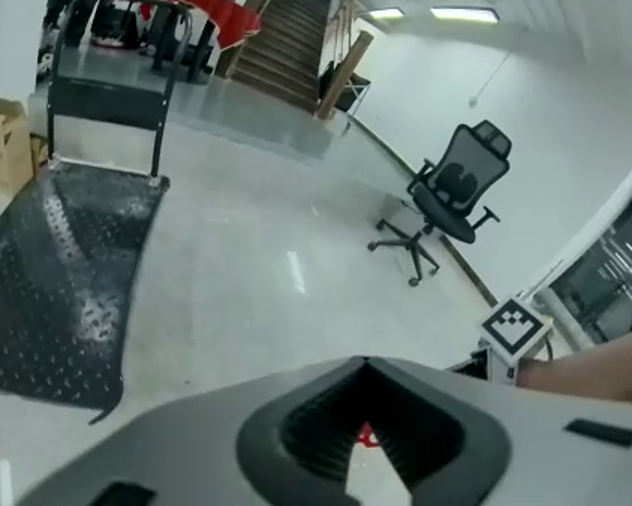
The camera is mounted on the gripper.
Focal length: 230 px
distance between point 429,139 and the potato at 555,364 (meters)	Can't see any potato.
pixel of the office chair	454,195
